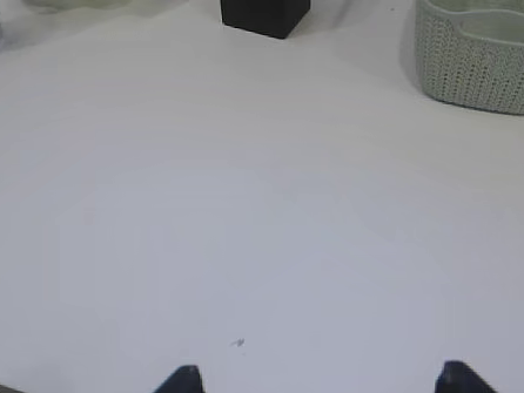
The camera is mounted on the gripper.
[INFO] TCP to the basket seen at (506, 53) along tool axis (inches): 15.6
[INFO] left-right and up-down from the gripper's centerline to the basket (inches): right by 6.4, up by 1.2
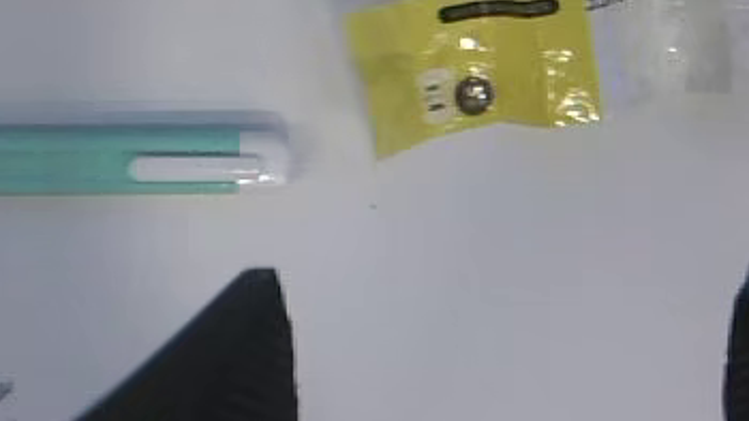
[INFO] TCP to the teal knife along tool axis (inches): 4.7
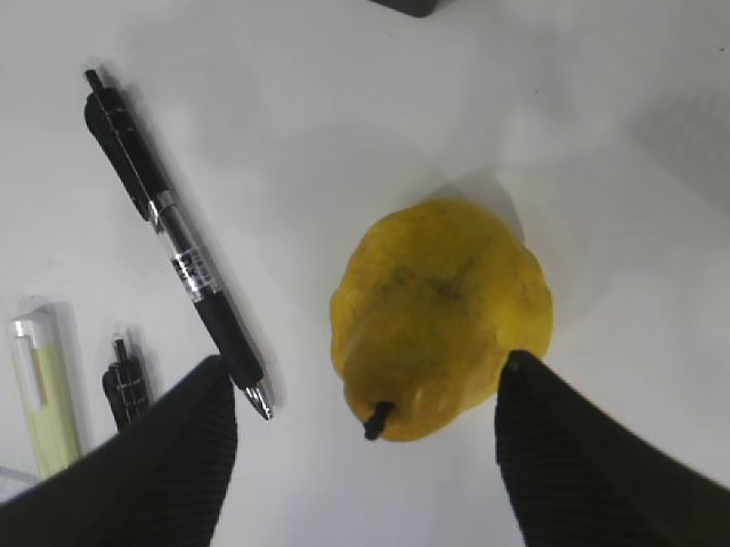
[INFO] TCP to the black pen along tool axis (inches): 3.9
